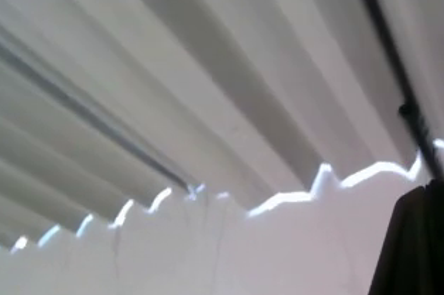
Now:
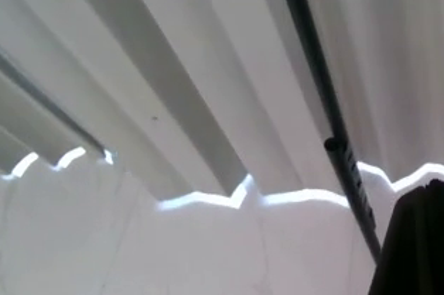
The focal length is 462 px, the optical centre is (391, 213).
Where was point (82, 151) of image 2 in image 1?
[170, 191]
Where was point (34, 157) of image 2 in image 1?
[132, 203]
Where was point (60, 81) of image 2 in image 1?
[143, 126]
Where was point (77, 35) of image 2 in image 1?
[153, 79]
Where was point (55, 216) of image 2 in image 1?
[157, 253]
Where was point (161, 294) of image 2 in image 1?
out of view
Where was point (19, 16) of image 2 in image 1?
[105, 73]
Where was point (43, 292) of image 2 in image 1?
out of view
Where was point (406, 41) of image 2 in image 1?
out of view
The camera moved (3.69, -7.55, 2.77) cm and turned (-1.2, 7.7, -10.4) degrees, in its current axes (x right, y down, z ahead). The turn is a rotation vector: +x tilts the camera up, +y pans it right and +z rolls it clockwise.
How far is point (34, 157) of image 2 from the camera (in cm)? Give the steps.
Same point in image 1: (132, 203)
Lens distortion: too large to triangulate
Estimated depth ≈ 159.3 cm
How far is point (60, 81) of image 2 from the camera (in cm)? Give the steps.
Same point in image 1: (143, 126)
Lens distortion: too large to triangulate
Estimated depth ≈ 119.3 cm
